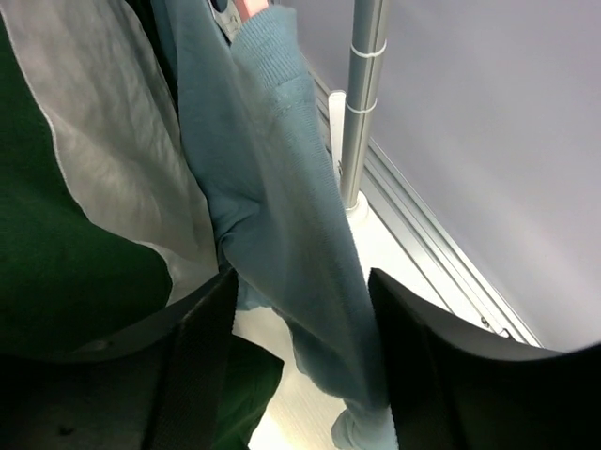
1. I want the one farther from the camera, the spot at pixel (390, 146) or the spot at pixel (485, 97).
spot at pixel (390, 146)
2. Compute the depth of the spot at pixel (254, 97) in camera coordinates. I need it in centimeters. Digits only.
11
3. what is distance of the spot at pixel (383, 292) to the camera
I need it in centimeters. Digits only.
12
